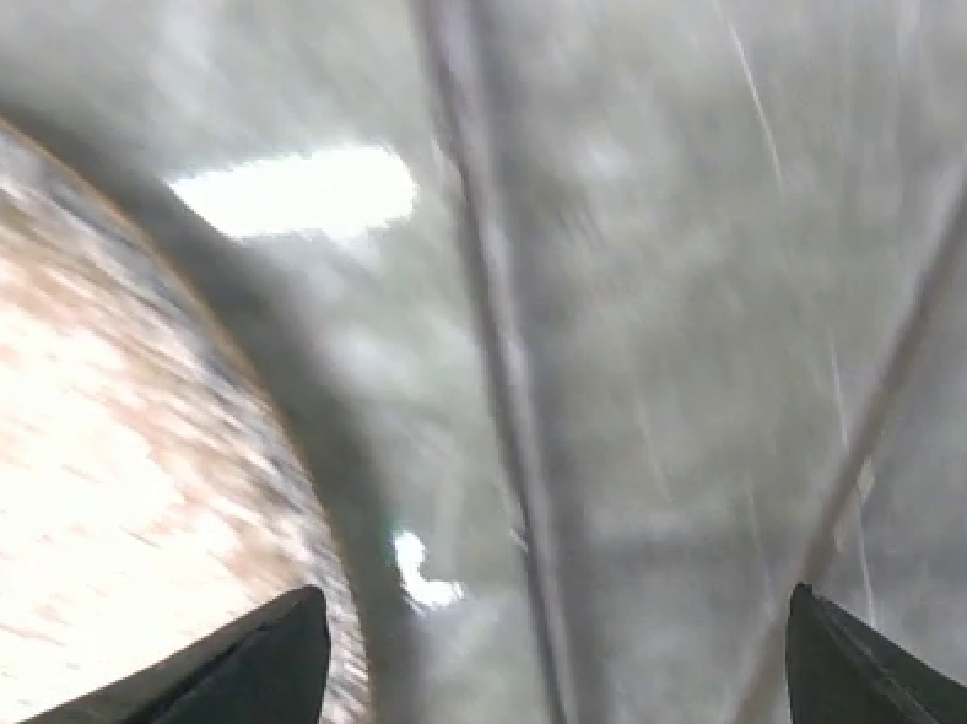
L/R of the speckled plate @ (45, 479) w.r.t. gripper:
Left
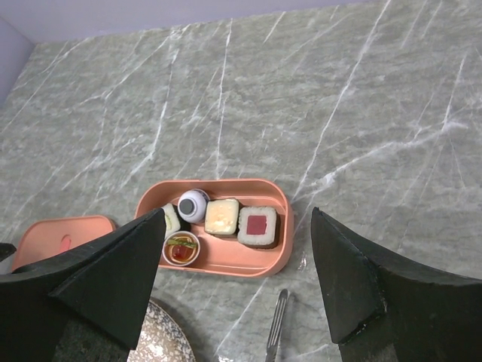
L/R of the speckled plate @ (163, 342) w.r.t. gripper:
Left
